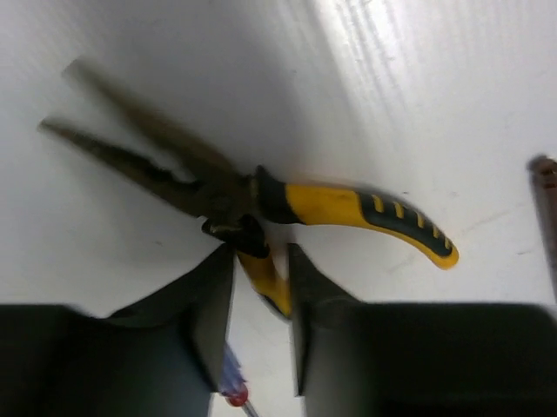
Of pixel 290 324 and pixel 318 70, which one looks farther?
pixel 290 324

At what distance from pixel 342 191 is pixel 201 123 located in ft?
0.19

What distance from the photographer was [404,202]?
14.0 cm

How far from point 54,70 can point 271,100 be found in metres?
0.07

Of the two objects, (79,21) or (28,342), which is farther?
(79,21)

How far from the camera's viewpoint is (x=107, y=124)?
113 mm

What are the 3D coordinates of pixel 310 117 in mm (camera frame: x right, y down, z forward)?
(13, -32, 116)

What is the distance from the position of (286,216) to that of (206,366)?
0.06m

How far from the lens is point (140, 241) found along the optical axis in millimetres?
144

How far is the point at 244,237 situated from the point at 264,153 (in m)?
0.03

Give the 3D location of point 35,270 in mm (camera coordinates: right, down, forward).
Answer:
(-105, 26, 150)

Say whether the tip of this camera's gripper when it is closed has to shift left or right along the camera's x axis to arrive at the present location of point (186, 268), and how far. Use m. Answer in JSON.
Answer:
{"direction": "left", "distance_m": 0.033}

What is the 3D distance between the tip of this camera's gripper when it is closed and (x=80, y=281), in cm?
8.4

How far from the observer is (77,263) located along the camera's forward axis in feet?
0.49

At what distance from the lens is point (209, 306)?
3.59 inches

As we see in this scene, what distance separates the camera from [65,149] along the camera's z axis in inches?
4.62

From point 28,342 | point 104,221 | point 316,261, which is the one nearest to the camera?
point 28,342

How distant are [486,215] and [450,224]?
0.052ft

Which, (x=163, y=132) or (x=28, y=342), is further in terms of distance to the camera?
(x=163, y=132)

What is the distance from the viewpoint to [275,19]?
0.322ft

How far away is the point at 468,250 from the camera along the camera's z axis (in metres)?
0.16

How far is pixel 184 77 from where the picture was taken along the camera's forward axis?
0.11 m

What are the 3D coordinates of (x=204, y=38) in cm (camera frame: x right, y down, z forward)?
(-2.0, -5.1, 10.0)

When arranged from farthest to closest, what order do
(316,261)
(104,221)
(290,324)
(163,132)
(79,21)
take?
(290,324) > (316,261) > (104,221) > (163,132) > (79,21)

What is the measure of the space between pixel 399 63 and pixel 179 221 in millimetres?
98

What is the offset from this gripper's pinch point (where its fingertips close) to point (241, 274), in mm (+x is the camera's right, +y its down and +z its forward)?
(-9, 13, 10)

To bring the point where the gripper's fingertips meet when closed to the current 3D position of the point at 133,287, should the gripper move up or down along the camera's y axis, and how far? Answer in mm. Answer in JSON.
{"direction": "down", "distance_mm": 19}
